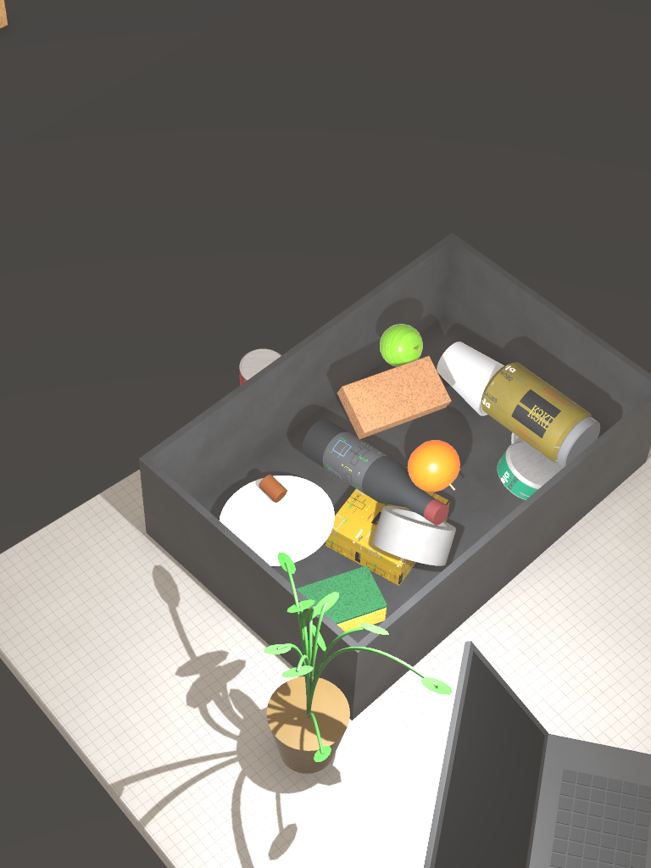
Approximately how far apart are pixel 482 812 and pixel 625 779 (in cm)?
24.3

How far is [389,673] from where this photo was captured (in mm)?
2119

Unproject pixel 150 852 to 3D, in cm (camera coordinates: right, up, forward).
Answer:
(-30.3, -72.5, 288.0)

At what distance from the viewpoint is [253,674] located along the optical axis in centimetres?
216.0

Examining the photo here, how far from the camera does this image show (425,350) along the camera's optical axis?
250.4 centimetres

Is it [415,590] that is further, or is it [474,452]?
[474,452]

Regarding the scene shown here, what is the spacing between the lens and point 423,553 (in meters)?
2.128

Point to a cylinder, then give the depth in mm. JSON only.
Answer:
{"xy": [273, 488], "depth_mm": 2274}

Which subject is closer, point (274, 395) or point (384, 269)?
point (274, 395)

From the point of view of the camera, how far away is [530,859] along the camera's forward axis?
200.2cm

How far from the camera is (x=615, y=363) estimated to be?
7.534 feet

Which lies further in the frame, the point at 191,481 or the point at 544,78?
the point at 544,78

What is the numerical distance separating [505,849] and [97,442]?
1.688 metres

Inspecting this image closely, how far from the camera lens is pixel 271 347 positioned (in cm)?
359.4

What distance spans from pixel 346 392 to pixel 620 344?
1507 mm

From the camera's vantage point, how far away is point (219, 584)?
2195 mm

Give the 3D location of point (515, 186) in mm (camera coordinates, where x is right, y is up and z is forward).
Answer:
(449, 585, 3922)

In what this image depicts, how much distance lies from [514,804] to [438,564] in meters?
0.325

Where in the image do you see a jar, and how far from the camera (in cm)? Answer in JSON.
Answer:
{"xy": [539, 414], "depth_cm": 224.4}
